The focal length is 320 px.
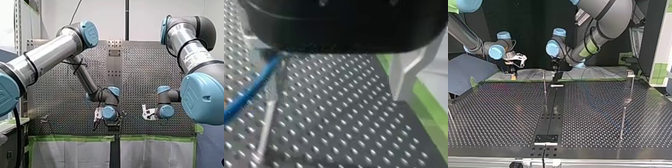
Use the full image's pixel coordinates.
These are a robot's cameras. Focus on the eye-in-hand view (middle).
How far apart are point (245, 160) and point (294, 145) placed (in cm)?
5.0

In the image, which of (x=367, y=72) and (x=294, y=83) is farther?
(x=367, y=72)

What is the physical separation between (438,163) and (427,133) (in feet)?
0.143

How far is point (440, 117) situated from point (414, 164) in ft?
0.358

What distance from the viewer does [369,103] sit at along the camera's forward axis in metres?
0.392

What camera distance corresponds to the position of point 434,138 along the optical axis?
37.6cm

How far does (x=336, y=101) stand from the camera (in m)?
0.374

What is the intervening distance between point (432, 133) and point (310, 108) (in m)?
0.146

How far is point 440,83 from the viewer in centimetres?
49.7

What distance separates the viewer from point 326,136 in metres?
0.320

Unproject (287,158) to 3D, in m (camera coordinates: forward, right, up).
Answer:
(0.284, -0.043, -0.066)

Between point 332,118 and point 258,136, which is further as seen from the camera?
point 332,118

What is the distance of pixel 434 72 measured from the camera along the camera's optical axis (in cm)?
52.4

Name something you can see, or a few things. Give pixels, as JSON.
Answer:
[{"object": "thin upright post", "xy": [267, 110]}]

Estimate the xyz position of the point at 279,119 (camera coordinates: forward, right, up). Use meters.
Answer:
(0.319, -0.057, -0.035)

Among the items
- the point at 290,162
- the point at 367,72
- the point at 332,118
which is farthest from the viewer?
the point at 367,72

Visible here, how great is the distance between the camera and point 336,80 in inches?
16.21

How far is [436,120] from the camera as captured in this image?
0.407m
